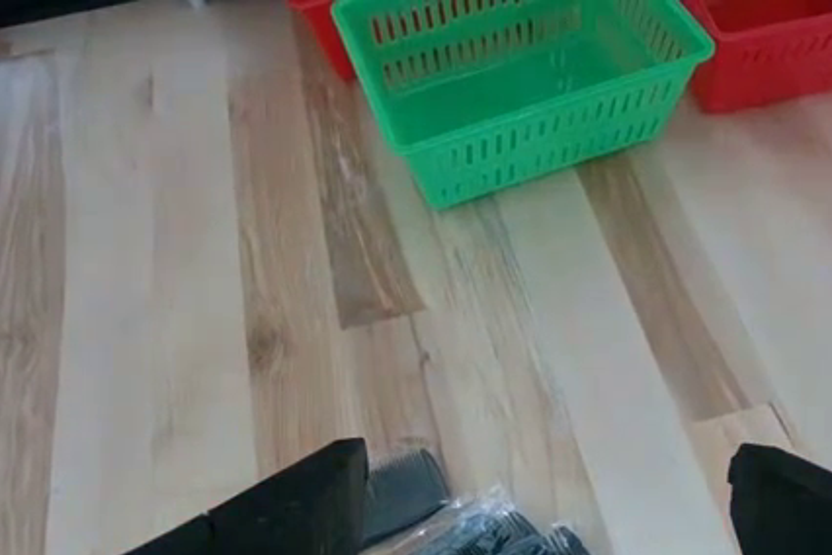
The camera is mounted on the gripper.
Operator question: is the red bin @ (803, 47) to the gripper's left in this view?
no
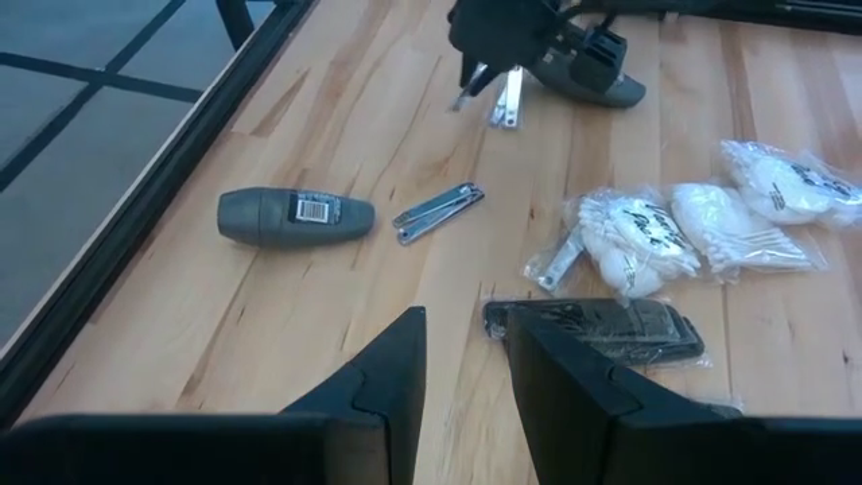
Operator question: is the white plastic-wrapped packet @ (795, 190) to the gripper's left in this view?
no
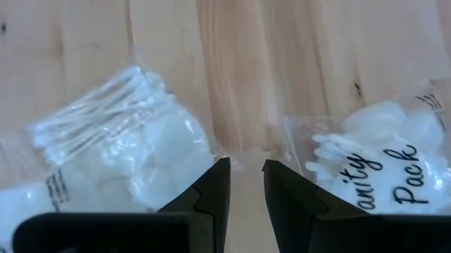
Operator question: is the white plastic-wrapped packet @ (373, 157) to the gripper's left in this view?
no
